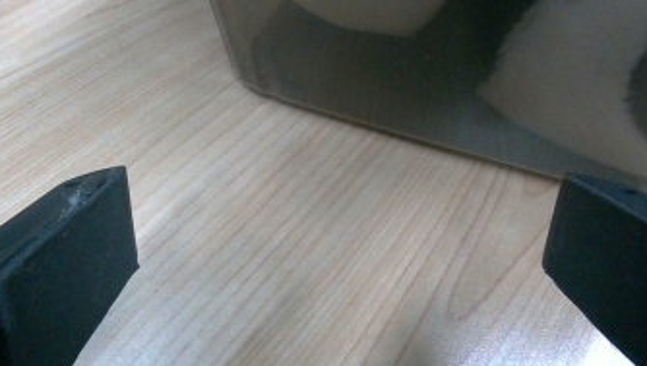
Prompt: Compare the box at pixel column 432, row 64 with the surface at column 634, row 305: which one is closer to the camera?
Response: The surface at column 634, row 305.

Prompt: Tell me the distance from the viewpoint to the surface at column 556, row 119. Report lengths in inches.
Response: Approximately 4.7 in.

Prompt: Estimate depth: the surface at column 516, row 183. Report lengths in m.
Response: Approximately 0.161 m.

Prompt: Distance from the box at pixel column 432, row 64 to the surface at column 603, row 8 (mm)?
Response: Approximately 45 mm.

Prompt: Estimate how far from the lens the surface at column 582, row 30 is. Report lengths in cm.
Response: Approximately 10.8 cm.

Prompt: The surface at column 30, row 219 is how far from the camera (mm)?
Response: Approximately 64 mm.

